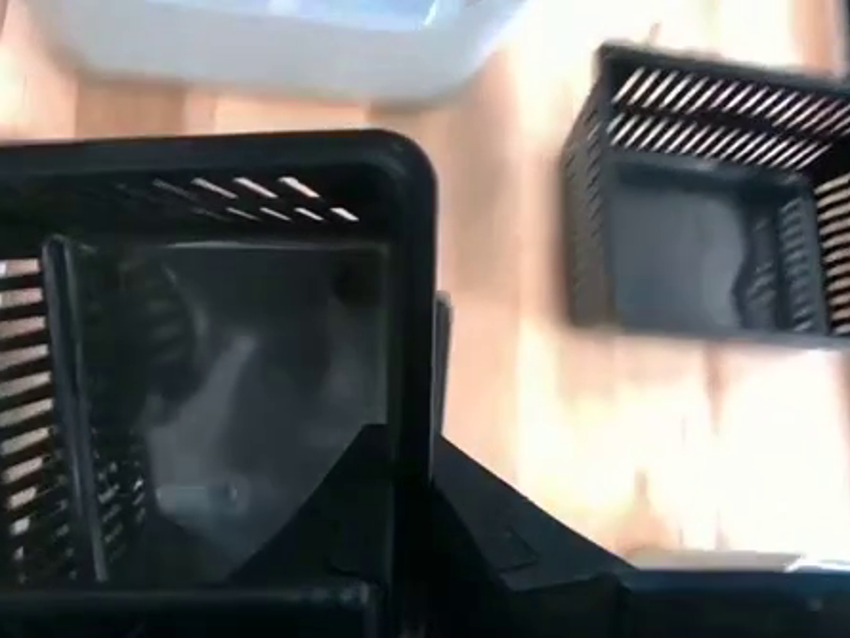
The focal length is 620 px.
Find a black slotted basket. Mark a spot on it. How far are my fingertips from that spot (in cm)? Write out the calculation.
Where the fingertips would meet: pixel (400, 448), depth ≈ 10.9 cm
Black slotted basket: pixel (751, 193), depth ≈ 28.3 cm
Forward = object depth − fingertip depth = 28.3 − 10.9 = 17.4 cm
Right of the fingertips ≈ 18.0 cm
Down from the fingertips ≈ -8.8 cm
Straight-line distance = √(forward² + right² + down²) = √(17.4² + 18.0² + (-8.8)²) = 26.5 cm
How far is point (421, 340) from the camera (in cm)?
8.4
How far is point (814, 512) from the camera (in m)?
0.256
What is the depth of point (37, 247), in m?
0.150
